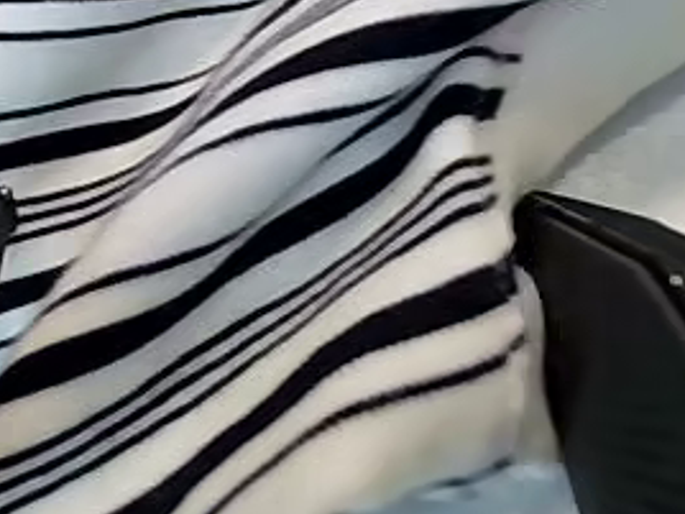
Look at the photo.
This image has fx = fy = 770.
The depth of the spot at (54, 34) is 102 millimeters.
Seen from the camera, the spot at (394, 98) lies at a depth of 86 millimeters.
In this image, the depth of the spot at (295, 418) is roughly 83 millimeters.
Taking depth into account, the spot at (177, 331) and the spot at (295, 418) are 18 millimeters apart.
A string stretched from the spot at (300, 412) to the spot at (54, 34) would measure 62 millimeters.
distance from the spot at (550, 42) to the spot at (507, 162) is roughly 15 millimeters
